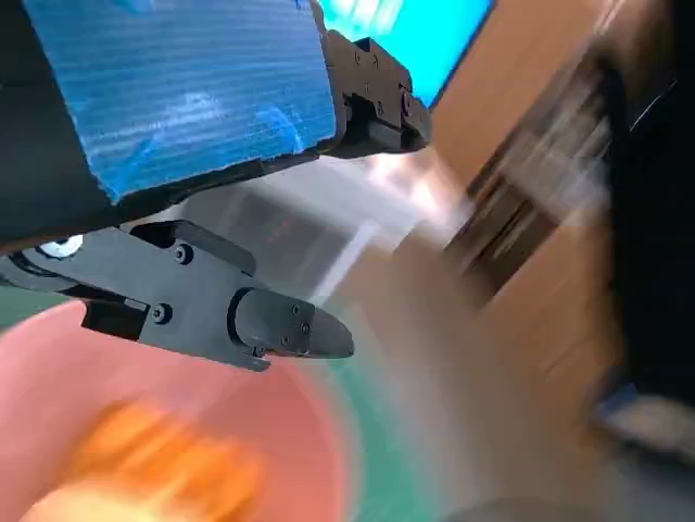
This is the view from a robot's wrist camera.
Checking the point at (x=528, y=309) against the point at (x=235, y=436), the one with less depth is the point at (x=235, y=436).
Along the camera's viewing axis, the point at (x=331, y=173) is 42.0 in out.
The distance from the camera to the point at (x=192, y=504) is 8.8 in.
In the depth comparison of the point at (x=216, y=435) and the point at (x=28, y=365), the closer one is the point at (x=28, y=365).
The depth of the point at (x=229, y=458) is 10.4 in.
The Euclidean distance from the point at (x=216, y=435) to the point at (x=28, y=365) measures 4.8 in.
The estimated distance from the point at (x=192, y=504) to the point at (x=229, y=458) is 1.7 in.
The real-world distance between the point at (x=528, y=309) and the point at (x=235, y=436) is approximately 95.4 in.
